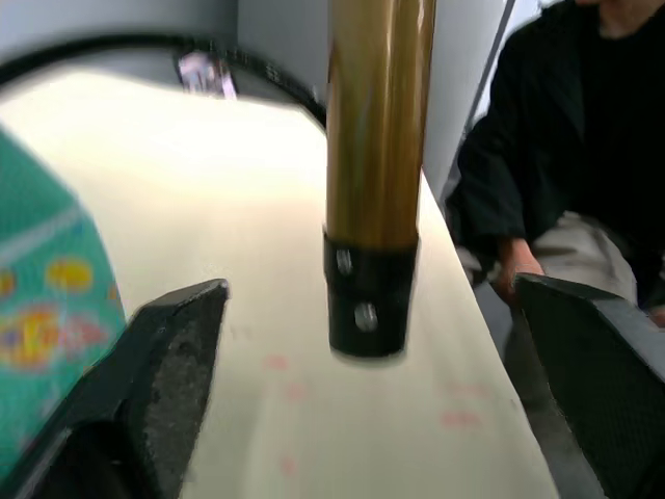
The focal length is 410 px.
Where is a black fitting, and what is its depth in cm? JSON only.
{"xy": [370, 283], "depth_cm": 9.4}
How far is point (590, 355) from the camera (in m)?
0.072
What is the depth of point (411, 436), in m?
0.187
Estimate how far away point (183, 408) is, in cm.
7.2
